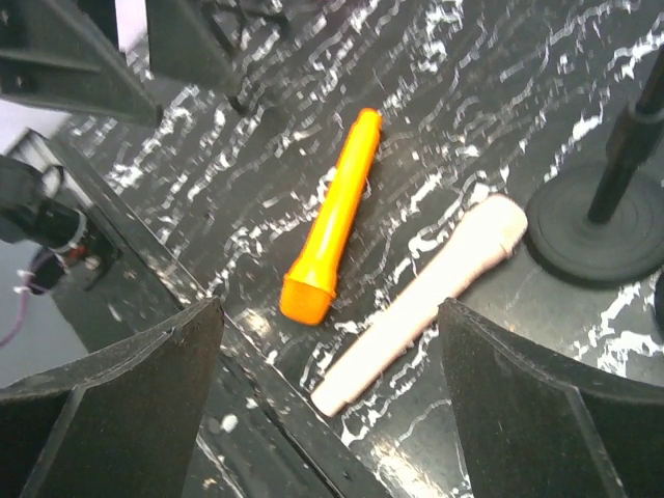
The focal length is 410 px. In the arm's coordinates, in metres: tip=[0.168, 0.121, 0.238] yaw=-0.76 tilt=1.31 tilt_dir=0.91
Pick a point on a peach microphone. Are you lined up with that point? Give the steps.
Peach microphone: pixel (488, 233)
Where the gripper would land if it went straight down: (428, 381)
Error right in the image ≈ 0.065 m
Error up in the image ≈ 0.104 m
Image right, in the arm's axes = (cos(yaw), sin(yaw)) = (cos(-0.76), sin(-0.76)) = (0.725, -0.689)
Image up, in the arm's axes = (-sin(yaw), cos(yaw)) = (0.689, 0.725)
Move = error right × image right + error up × image up = 0.065 × (0.725, -0.689) + 0.104 × (0.689, 0.725) = (0.119, 0.031) m
Goal = tip + move = (0.168, 0.121) + (0.119, 0.031) = (0.287, 0.152) m
Distance to move = √(0.119² + 0.031²) = 0.123 m
Lined up (within 0.02 m)? 0.123 ≥ 0.02, so no
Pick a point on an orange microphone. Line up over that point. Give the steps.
Orange microphone: pixel (309, 282)
Where the gripper would land if it went straight down: (428, 381)
Error right in the image ≈ -0.088 m
Error up in the image ≈ 0.083 m
Image right, in the arm's axes = (cos(yaw), sin(yaw)) = (cos(-0.76), sin(-0.76)) = (0.725, -0.689)
Image up, in the arm's axes = (-sin(yaw), cos(yaw)) = (0.689, 0.725)
Move = error right × image right + error up × image up = -0.088 × (0.725, -0.689) + 0.083 × (0.689, 0.725) = (-0.007, 0.121) m
Goal = tip + move = (0.168, 0.121) + (-0.007, 0.121) = (0.161, 0.242) m
Distance to move = √((-0.007)² + 0.121²) = 0.121 m
Lined up before moving (within 0.02 m)? 0.121 ≥ 0.02, so no
